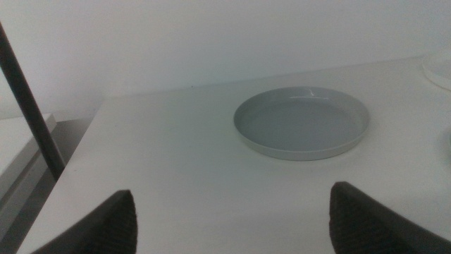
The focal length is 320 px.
[request] Is the dark pole still farther away than 20 cm along the line the tool tip is pointing?
[reply] Yes.
[request] Determine whether the dark pole is positioned to the right of the gripper in the frame.
[reply] No.
